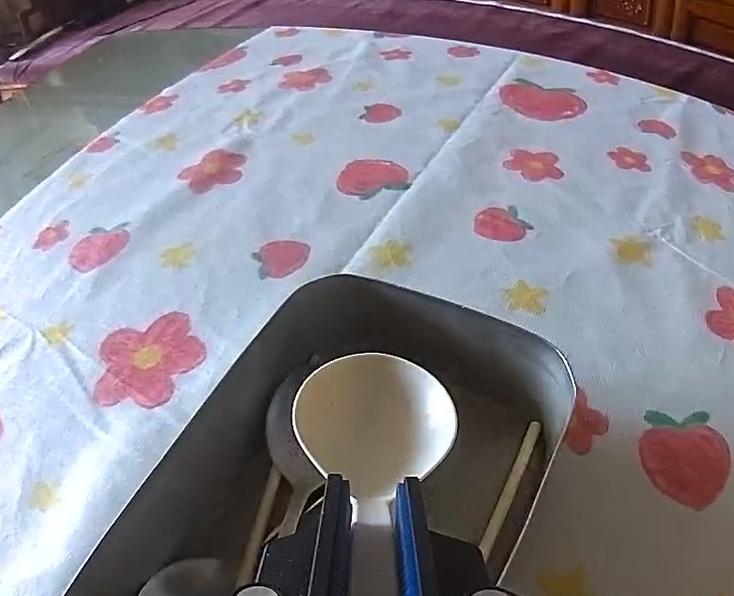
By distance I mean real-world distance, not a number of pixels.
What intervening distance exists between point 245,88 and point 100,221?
0.729ft

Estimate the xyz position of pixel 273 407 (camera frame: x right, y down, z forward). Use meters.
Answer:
(-0.039, 0.045, 0.223)

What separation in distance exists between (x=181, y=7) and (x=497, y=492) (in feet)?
4.836

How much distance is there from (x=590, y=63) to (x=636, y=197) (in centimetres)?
56.8

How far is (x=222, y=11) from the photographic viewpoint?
115.9 centimetres

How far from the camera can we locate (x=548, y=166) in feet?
1.257

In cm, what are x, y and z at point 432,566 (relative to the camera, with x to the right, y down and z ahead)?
(1.1, 4.6, 8.6)

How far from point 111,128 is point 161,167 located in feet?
0.441

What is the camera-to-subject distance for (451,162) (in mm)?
391

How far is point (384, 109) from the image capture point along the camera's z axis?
1.515ft

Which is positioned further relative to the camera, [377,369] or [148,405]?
[148,405]

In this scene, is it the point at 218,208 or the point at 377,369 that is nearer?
the point at 377,369

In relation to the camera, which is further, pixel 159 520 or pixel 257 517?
pixel 257 517

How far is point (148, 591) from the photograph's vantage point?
18.1 centimetres

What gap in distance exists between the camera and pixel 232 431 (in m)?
0.215

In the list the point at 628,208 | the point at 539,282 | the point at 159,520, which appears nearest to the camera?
the point at 159,520

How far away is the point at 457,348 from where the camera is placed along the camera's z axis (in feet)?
0.762

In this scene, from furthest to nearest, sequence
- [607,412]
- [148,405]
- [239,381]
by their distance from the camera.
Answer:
[148,405]
[607,412]
[239,381]

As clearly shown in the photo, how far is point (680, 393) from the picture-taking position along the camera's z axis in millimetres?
242

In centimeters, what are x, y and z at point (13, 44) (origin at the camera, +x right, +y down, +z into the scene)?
(-103.2, -78.1, 126.4)

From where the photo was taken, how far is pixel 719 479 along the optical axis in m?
0.207

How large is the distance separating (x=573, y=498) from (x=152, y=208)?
1.117ft

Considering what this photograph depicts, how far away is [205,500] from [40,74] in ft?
4.468
